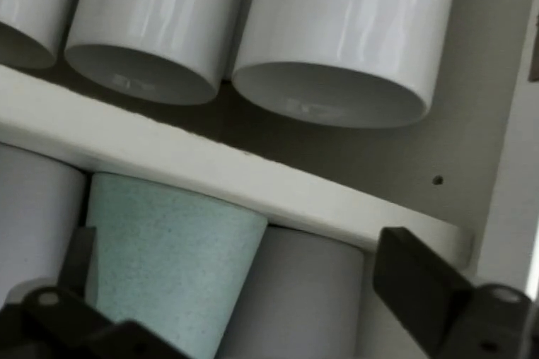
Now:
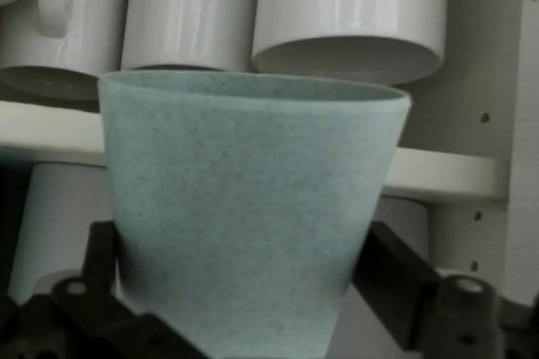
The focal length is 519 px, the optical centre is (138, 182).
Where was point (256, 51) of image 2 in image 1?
[242, 63]
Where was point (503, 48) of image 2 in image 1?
[467, 117]
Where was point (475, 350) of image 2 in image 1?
on the gripper
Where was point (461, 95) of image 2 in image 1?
[412, 152]
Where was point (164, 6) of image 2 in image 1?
out of view
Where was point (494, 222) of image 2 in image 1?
hidden
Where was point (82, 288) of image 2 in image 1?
on the gripper
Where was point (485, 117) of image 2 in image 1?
[438, 180]
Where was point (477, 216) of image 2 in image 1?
hidden
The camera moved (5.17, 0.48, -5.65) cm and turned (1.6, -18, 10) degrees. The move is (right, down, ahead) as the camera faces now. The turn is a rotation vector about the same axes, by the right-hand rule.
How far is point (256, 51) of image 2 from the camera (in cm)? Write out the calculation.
Same point in image 1: (242, 63)
Lens distortion: small
Corrected for the turn = (242, 63) rotated by (-1.6, 18, -10) degrees = (402, 32)
Shift in x = 402 - 256 = 146 px
Pixels from centre = 402 - 138 = 264 px
Depth = (focal length · move right - pixels from centre · move ahead) / shift = (519 · 5.17 - 264 · (-5.65)) / 146 = (2683.23 - (-1491.6)) / 146 = 4174.83 / 146 = 28.6 cm
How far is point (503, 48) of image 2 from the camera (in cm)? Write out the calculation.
Same point in image 1: (467, 117)
Lens distortion: small
Corrected for the turn = (467, 117) rotated by (-1.6, 18, -10) degrees = (737, 23)
Shift in x = 737 - 503 = 234 px
Pixels from centre = 737 - 138 = 599 px
Depth = (focal length · move right - pixels from centre · move ahead) / shift = (519 · 5.17 - 599 · (-5.65)) / 234 = (2683.23 - (-3384.35)) / 234 = 6067.58 / 234 = 25.9 cm
